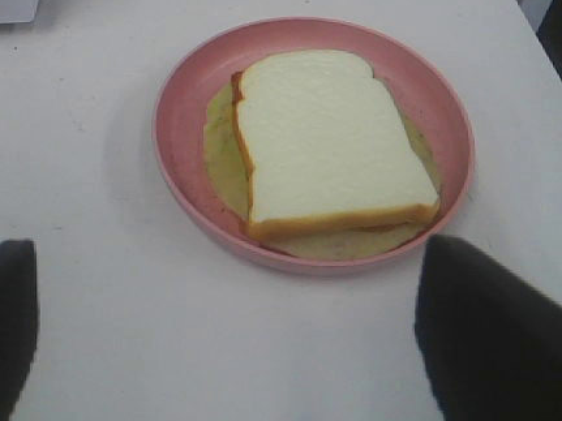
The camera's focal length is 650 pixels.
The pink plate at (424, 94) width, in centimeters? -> 19.9
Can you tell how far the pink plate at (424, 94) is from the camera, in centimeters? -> 45.7
